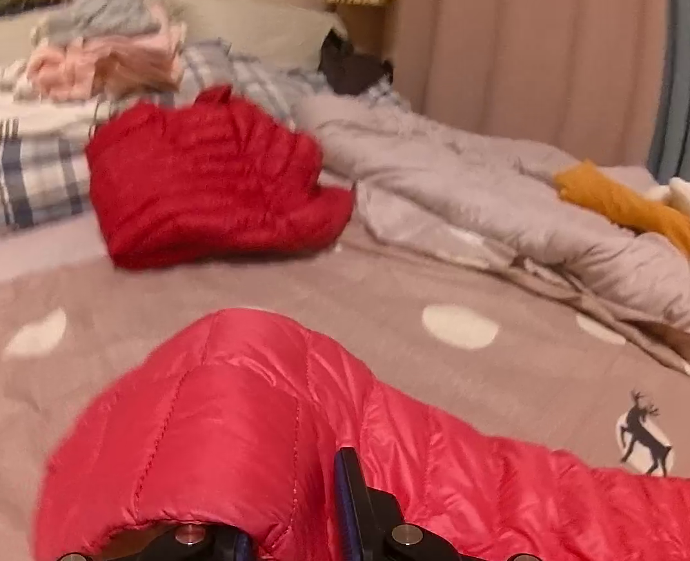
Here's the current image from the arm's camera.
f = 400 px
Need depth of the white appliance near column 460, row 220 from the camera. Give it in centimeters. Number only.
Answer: Not in this picture
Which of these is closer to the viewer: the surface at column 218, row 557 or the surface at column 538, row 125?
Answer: surface at column 218, row 557
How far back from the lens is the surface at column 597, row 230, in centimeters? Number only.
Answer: 43.8
